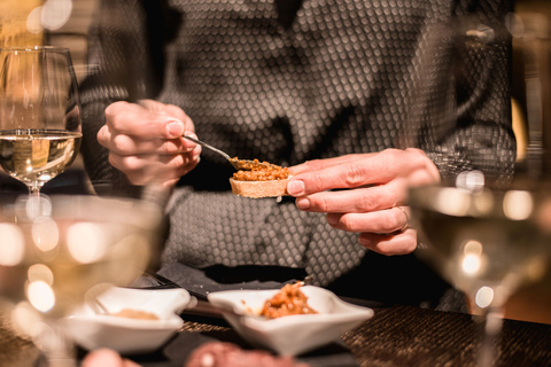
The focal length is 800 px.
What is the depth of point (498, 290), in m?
0.542
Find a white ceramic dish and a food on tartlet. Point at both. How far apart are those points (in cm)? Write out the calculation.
White ceramic dish: at (292, 325), depth: about 58.3 cm
Food on tartlet: at (261, 181), depth: about 79.3 cm
Difference across the image: about 10.8 cm
Depth difference = 79.3 - 58.3 = 21.0 cm
Total distance = sqrt(difference across the image^2 + depth difference^2) = sqrt(10.8^2 + 21.0^2) = 23.6 cm
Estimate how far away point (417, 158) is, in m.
0.551
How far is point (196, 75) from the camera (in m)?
0.978
